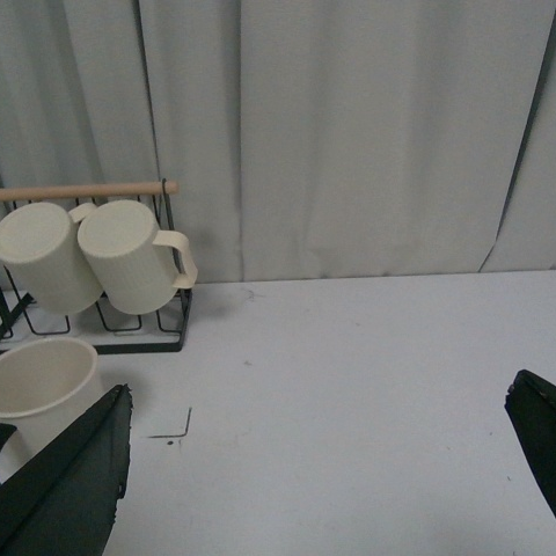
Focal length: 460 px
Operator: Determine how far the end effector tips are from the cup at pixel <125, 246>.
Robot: 0.357m.
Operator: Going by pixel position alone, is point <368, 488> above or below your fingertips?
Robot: Below.
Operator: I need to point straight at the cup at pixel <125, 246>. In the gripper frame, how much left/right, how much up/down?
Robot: Left by 0.136m, down by 0.113m.
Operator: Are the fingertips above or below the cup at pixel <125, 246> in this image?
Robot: Below.
